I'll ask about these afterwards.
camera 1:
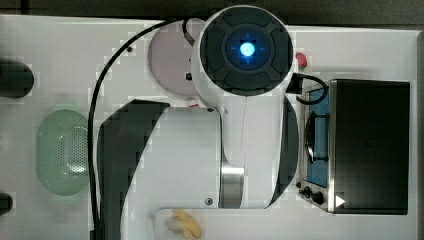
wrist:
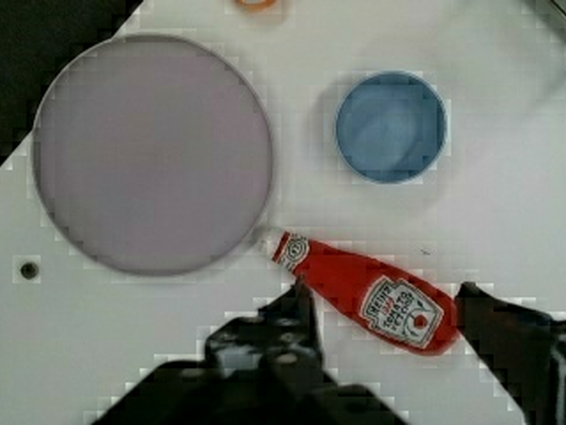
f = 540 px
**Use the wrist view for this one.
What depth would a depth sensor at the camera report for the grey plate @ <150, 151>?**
around 56.5 cm

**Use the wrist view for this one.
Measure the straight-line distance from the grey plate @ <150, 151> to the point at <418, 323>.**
around 32.0 cm

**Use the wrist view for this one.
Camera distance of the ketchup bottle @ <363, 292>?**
around 54.0 cm

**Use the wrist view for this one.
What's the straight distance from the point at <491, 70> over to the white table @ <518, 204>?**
around 15.0 cm

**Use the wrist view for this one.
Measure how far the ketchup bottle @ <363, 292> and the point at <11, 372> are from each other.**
around 37.4 cm

